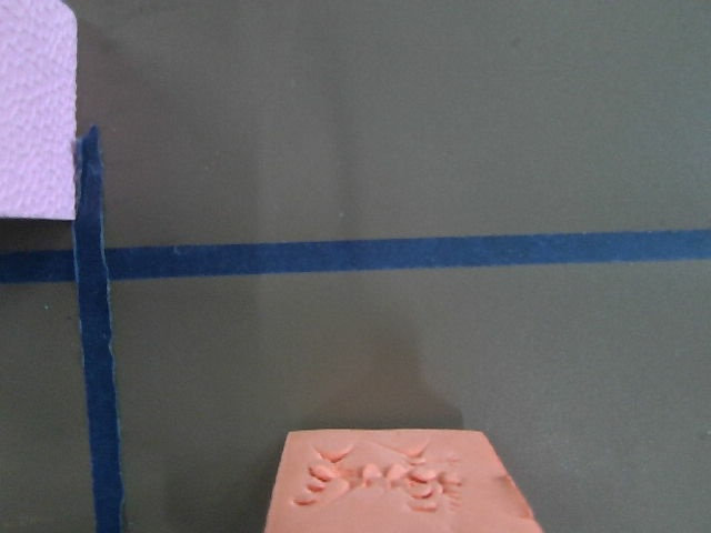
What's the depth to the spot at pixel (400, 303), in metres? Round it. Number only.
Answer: 0.17
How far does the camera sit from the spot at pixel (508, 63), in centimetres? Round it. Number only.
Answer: 17
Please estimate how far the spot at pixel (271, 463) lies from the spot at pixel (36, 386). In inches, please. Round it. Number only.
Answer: 3
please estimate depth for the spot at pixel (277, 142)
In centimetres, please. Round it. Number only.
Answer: 17
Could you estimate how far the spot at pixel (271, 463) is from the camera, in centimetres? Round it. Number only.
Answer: 17
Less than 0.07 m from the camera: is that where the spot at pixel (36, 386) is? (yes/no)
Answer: No
